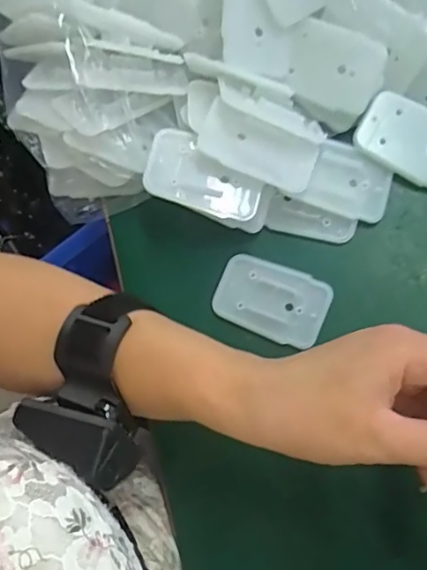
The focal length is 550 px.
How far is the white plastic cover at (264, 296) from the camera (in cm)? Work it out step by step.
Edge pixels: (220, 279), (324, 322)
Physical size: about 7.2 cm
Size in the image = sqrt((324 - 220)^2 + (322 - 279)^2) = 113 px
Depth = focal length * physical size / size in the image = 550 * 7.2 / 113 = 35.0 cm
